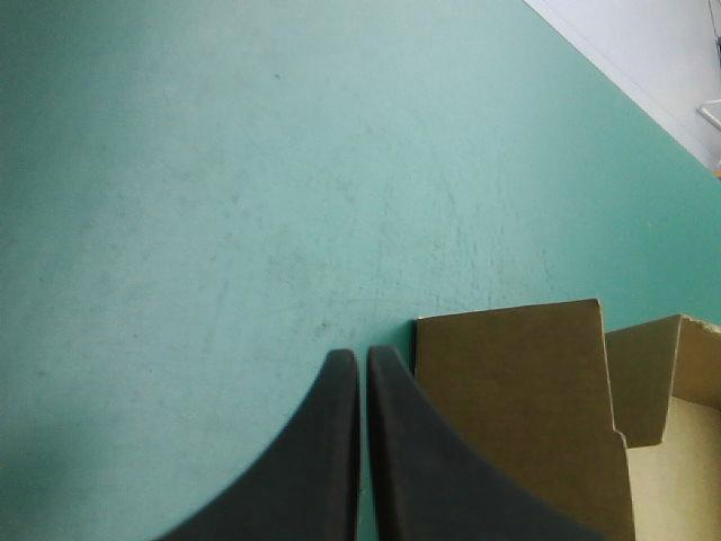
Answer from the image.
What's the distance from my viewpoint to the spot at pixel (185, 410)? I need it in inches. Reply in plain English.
The camera is separated from the spot at pixel (185, 410) by 9.1 inches.
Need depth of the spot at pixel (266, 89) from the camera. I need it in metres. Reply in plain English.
The camera is separated from the spot at pixel (266, 89) by 0.313 metres.
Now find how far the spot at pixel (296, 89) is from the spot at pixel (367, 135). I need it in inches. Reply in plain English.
Taking depth into account, the spot at pixel (367, 135) and the spot at pixel (296, 89) are 2.1 inches apart.
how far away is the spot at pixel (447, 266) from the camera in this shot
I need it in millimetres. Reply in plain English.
Looking through the camera, the spot at pixel (447, 266) is about 358 millimetres away.
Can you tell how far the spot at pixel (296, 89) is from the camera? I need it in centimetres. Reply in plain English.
The spot at pixel (296, 89) lies at roughly 32.7 centimetres from the camera.
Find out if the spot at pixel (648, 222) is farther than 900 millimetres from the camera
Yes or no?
No
